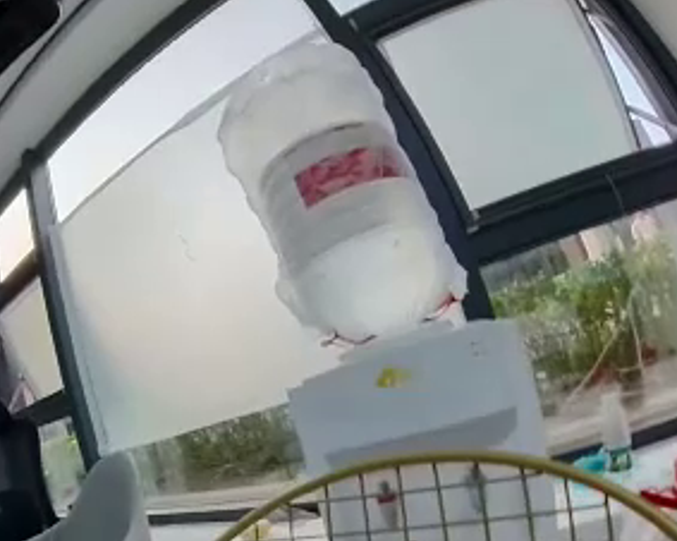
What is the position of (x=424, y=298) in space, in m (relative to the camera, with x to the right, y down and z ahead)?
(0.120, 0.036, 0.532)

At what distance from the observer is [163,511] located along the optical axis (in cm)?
113.0

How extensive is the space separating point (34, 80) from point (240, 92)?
1.623 meters

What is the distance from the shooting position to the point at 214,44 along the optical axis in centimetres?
147.2

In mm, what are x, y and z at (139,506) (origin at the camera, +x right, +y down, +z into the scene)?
(-343, 425, 490)

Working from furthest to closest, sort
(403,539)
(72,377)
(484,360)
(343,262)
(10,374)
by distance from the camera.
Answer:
(10,374)
(72,377)
(343,262)
(484,360)
(403,539)

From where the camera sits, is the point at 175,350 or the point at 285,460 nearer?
the point at 285,460

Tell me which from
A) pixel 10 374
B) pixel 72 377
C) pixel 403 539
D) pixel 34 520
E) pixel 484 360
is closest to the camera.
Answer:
pixel 403 539

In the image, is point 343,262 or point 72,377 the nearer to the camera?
point 343,262

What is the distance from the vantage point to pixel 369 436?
0.402 meters

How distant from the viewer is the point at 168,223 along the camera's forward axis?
1375 mm

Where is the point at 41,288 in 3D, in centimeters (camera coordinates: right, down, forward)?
(-147.6, 0.7, 144.5)

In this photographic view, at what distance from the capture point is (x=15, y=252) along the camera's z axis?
5.638 ft

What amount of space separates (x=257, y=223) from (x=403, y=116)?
57.5 centimetres

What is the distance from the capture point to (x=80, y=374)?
137.3 centimetres

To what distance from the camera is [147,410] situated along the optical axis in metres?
1.285

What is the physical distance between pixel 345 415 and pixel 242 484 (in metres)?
1.011

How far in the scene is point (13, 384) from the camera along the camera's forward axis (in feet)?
5.162

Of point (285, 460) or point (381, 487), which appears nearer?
point (381, 487)

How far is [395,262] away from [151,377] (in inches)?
48.08

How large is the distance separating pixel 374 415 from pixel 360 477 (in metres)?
0.084

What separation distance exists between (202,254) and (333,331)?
3.097 ft

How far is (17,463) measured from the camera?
0.846 meters
